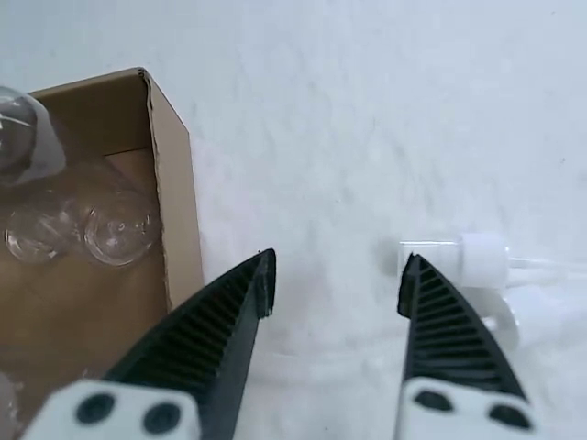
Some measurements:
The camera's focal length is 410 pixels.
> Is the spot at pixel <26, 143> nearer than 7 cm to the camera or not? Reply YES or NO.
NO
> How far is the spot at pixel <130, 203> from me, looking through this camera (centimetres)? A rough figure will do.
The spot at pixel <130, 203> sits about 21 cm away.
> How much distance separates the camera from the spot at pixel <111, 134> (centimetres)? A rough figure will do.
About 21 cm.
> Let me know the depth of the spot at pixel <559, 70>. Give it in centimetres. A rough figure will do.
About 22 cm from the camera.
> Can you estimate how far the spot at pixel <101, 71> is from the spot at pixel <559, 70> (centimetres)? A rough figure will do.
Roughly 26 cm in a straight line.
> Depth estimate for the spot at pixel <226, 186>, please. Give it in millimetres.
Roughly 212 mm.
